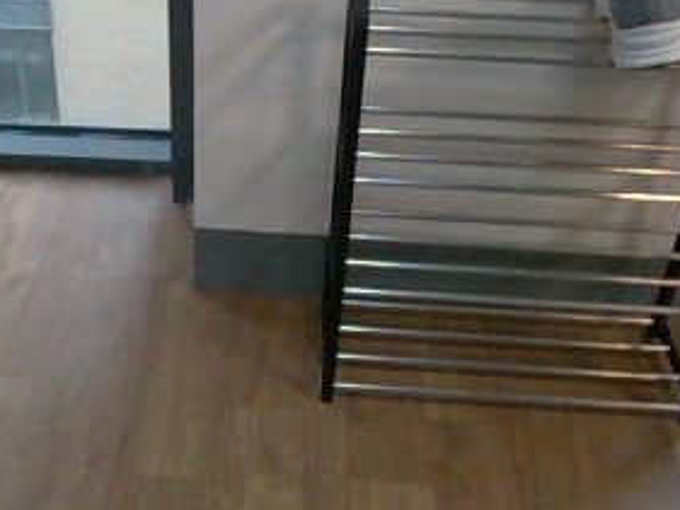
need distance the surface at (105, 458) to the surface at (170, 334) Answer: About 0.23 meters.
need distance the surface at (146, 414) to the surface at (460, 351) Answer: About 0.41 meters.
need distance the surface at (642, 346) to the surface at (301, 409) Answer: About 0.45 meters.
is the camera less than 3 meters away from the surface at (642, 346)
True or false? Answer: True.
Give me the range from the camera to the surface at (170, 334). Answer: About 1.32 meters.
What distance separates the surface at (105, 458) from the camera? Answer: About 1.15 meters.
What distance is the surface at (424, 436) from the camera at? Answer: About 1.19 meters.
